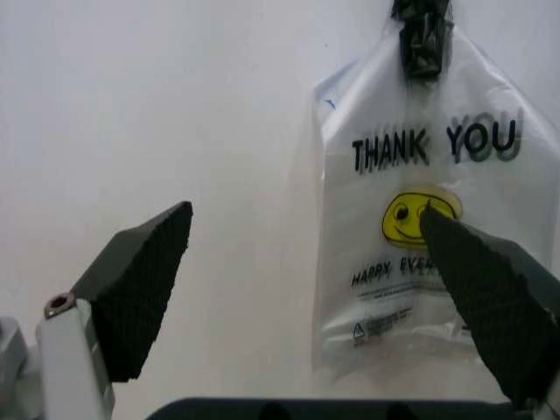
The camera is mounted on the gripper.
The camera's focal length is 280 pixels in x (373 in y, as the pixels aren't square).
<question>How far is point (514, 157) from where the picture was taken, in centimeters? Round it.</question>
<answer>38 cm</answer>
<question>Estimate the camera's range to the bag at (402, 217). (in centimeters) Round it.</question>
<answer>43 cm</answer>
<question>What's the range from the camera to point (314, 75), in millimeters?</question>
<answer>400 mm</answer>
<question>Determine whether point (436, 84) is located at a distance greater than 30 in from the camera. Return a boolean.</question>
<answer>false</answer>
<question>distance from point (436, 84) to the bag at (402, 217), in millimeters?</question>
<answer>145 mm</answer>
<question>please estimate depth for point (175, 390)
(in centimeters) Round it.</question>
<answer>49 cm</answer>
